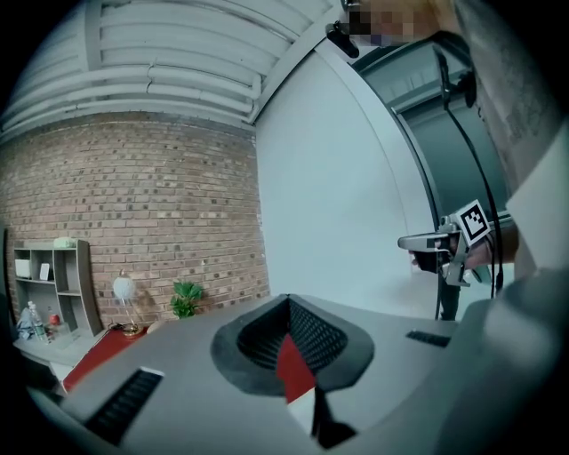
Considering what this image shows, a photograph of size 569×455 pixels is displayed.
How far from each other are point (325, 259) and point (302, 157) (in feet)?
2.141

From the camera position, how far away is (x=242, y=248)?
1.090m

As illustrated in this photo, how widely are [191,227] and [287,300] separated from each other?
104.6 cm

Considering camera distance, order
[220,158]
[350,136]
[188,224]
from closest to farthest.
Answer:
[350,136], [188,224], [220,158]

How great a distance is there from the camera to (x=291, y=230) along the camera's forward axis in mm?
923

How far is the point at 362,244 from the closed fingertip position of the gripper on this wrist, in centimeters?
54.1

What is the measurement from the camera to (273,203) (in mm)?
1093

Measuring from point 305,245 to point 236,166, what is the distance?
0.987m

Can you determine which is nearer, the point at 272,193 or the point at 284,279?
the point at 284,279

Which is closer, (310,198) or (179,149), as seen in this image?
(310,198)

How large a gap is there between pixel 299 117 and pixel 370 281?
1.130 meters

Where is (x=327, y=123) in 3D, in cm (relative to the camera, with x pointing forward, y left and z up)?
(64.7, -25.2, 60.9)

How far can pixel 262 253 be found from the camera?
47.01 inches

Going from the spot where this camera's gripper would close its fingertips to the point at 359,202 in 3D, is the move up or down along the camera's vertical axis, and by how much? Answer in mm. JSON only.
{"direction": "up", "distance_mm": 168}

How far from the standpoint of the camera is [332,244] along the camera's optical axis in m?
0.665

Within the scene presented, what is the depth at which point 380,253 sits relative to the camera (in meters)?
0.472

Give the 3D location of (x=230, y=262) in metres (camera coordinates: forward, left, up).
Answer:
(1.011, 0.429, -0.277)

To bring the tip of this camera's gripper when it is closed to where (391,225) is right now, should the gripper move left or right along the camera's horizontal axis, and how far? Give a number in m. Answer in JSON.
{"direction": "right", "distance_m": 0.406}

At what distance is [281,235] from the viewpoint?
1012 mm

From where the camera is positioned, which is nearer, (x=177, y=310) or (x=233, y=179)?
(x=177, y=310)

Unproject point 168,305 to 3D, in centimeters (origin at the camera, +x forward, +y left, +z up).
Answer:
(67.5, 80.1, -53.5)

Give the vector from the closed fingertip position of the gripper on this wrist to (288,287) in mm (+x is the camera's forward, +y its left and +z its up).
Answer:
(837, -22, -390)

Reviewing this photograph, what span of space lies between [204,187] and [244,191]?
1.166ft

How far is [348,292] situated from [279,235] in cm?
62.6

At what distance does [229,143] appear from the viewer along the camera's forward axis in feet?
3.856

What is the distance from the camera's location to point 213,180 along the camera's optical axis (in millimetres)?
1035

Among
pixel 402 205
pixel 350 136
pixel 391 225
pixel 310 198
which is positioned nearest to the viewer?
pixel 402 205
